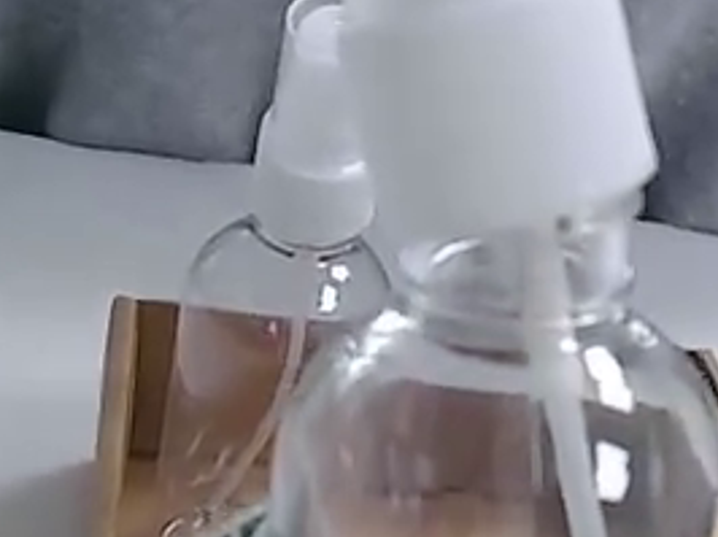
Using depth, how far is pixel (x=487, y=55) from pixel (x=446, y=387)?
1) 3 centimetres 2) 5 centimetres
1
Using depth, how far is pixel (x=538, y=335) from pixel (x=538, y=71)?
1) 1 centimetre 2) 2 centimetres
2
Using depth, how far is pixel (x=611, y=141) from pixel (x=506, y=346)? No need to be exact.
2 centimetres
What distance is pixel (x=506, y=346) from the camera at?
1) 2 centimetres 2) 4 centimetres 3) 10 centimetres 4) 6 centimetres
3
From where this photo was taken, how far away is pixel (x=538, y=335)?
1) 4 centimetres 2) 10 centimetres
2
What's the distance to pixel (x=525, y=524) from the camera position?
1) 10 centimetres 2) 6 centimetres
1
